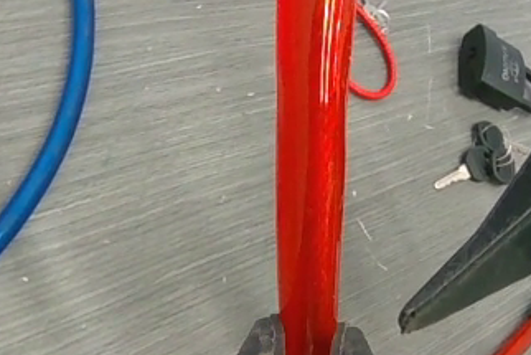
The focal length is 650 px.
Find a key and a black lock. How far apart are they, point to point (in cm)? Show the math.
Key: pixel (474, 165), depth: about 48.1 cm
Black lock: pixel (497, 78), depth: about 49.4 cm
Gap across the image: about 7.2 cm
Depth gap = 49.4 - 48.1 = 1.3 cm
Straight-line distance = sqrt(gap across the image^2 + depth gap^2) = sqrt(7.2^2 + 1.3^2) = 7.3 cm
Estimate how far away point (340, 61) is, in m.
0.110
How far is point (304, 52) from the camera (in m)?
0.108
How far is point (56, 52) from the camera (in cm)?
35.0
